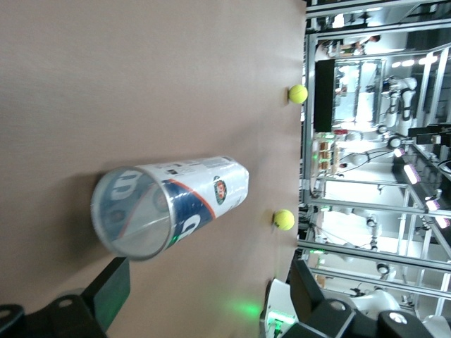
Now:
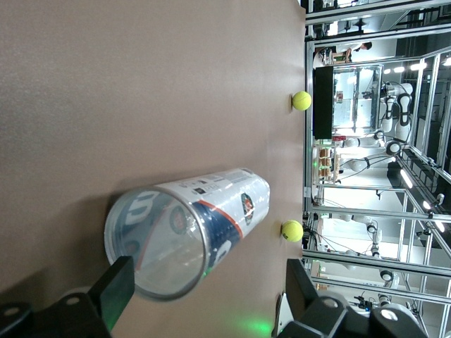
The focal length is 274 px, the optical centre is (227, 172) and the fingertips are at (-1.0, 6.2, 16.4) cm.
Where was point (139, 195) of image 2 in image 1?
[122, 174]
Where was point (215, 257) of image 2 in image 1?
[182, 228]
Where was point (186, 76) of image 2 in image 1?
[171, 71]
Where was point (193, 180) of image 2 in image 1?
[170, 163]
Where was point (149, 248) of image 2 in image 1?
[133, 219]
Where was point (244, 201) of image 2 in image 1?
[217, 184]
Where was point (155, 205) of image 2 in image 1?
[141, 185]
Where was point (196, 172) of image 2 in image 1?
[179, 158]
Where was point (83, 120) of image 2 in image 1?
[74, 110]
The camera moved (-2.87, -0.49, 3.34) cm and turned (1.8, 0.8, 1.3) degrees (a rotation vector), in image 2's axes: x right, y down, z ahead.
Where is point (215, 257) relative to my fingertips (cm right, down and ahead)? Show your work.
In image 1: (182, 228)
Lens distortion: small
Without the rotation = (182, 228) rotated by (-1.8, -0.8, -1.3) degrees = (179, 238)
Shift in x = 179 − 215 = -36 px
Pixels from centre = 179 − 227 = -48 px
Depth = (focal length × move right − pixels from centre × move ahead) ÷ shift = (274 × (-2.87) − (-48) × 3.34) ÷ (-36) = (-786.38 − (-160.32)) ÷ (-36) = -626.06 ÷ (-36) = 17.4 cm
Right of the camera = (x − centre x) × depth ÷ focal length = (215 − 227) × 17.4 ÷ 274 = -0.8 cm
Down from the camera = (y − centre y) × depth ÷ focal length = (257 − 172) × 17.4 ÷ 274 = 5.4 cm
From the fingertips = (right, down, depth) − fingertips = (-0.8, 5.4, 17.4) − (-1.0, 6.2, 16.4) = (0.2, -0.8, 1.0) cm
If I closed now, would that point be between the fingertips? maybe
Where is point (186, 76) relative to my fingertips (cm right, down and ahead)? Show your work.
In image 1: (171, 71)
Lens distortion: small
Without the rotation = (171, 71) rotated by (-1.8, -0.8, -1.3) degrees = (165, 82)
Shift in x = 165 − 186 = -21 px
Pixels from centre = 165 − 227 = -62 px
Depth = (focal length × move right − pixels from centre × move ahead) ÷ shift = (274 × (-2.87) − (-62) × 3.34) ÷ (-21) = (-786.38 − (-207.08)) ÷ (-21) = -579.3 ÷ (-21) = 27.6 cm
Right of the camera = (x − centre x) × depth ÷ focal length = (186 − 227) × 27.6 ÷ 274 = -4.1 cm
Down from the camera = (y − centre y) × depth ÷ focal length = (76 − 172) × 27.6 ÷ 274 = -9.7 cm
From the fingertips = (right, down, depth) − fingertips = (-4.1, -9.7, 27.6) − (-1.0, 6.2, 16.4) = (-3.1, -15.9, 11.2) cm
If I closed now, would that point be between the fingertips? no
